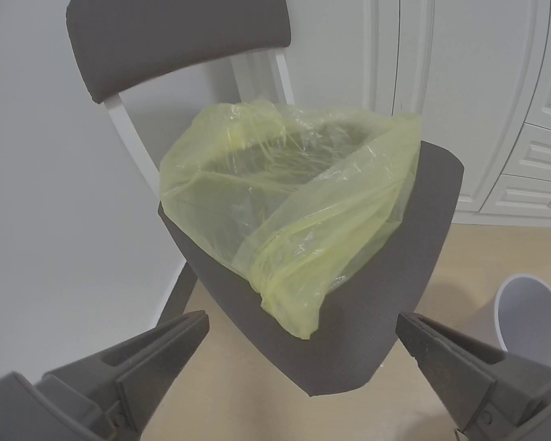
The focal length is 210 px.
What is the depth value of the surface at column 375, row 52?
About 34.2cm

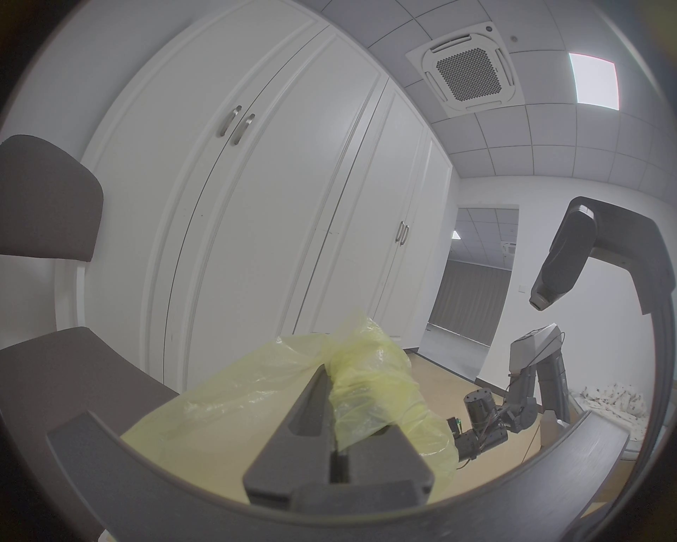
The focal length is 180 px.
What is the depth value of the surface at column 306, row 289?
About 61.2cm

